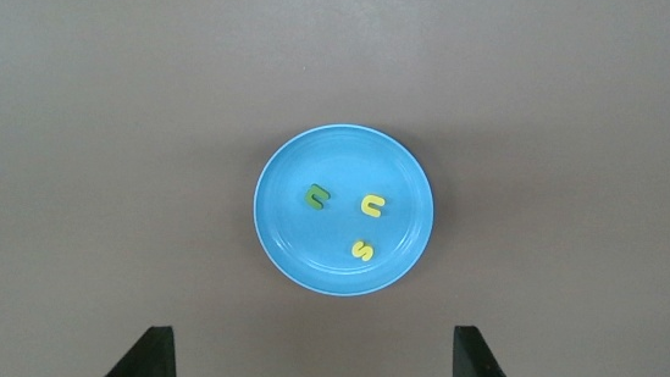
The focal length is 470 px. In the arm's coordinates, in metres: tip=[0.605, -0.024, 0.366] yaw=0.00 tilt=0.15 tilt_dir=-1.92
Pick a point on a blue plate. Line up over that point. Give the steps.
Blue plate: at (350, 161)
Going straight down, the gripper lands at: (353, 138)
Gap right in the picture: about -0.004 m
Gap up in the picture: about -0.027 m
Picture right, in the arm's axes = (cos(yaw), sin(yaw)) = (cos(0.00), sin(0.00)) = (1.000, 0.000)
Picture up, in the arm's axes = (-sin(yaw), cos(yaw)) = (0.000, 1.000)
Move = gap right * picture right + gap up * picture up = -0.004 * (1.000, 0.000) + (-0.027) * (0.000, 1.000) = (-0.004, -0.027) m
Goal = tip + move = (0.605, -0.024) + (-0.004, -0.027) = (0.601, -0.051) m
Length of the move = sqrt((-0.004)^2 + (-0.027)^2) = 0.027 m
Lined up already (within 0.02 m)? 0.027 >= 0.02, so no
